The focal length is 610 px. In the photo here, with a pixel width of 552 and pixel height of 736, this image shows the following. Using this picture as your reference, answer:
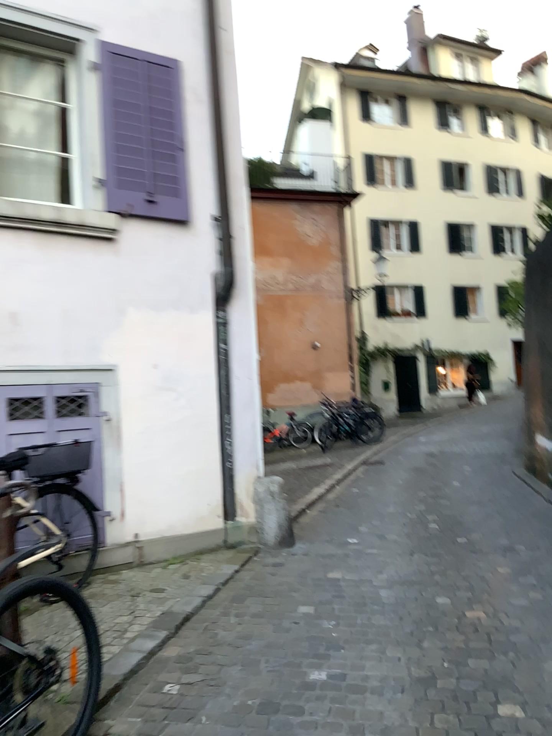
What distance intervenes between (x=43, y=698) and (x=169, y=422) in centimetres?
244

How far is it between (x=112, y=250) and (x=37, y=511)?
1.95m

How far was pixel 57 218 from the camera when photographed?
4340 millimetres

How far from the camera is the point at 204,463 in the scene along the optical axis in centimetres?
482

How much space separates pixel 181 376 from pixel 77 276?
107 centimetres

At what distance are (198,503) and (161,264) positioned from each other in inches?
74.1

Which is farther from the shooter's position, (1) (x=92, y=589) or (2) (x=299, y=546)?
(2) (x=299, y=546)

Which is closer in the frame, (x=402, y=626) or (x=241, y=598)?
(x=402, y=626)

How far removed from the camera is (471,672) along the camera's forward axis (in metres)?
2.69

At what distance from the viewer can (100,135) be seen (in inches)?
181

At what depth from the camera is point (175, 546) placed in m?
4.54

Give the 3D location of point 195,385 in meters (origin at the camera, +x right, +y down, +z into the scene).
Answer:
(-0.63, 0.20, 4.85)

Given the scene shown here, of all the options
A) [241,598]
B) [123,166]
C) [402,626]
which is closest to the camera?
[402,626]

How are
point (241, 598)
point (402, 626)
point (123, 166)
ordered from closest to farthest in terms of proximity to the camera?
point (402, 626) → point (241, 598) → point (123, 166)

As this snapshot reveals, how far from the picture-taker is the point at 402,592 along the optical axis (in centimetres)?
368

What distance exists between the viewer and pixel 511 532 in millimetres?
4859

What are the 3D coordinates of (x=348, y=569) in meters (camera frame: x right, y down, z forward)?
(0.49, 1.41, 4.13)

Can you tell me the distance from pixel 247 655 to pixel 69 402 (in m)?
2.20

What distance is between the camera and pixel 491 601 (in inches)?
138

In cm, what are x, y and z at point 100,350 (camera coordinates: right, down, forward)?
(-127, -7, 446)

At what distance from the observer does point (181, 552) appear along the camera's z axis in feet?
14.8

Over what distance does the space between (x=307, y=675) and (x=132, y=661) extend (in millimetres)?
835
